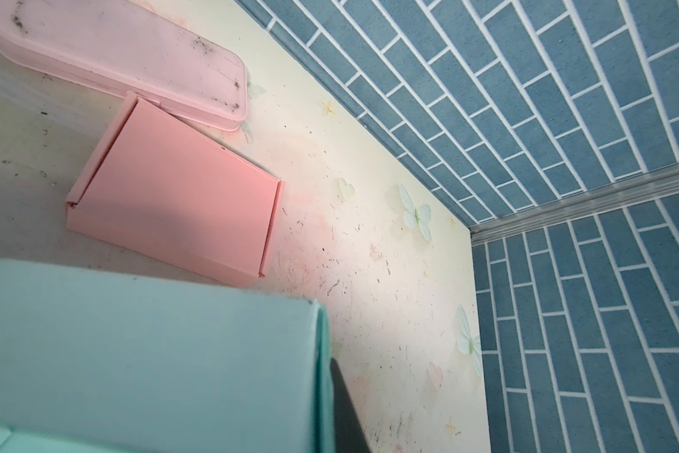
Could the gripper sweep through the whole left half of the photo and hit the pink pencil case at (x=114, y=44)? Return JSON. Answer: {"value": "yes"}
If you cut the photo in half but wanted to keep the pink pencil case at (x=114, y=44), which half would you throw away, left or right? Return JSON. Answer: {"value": "right"}
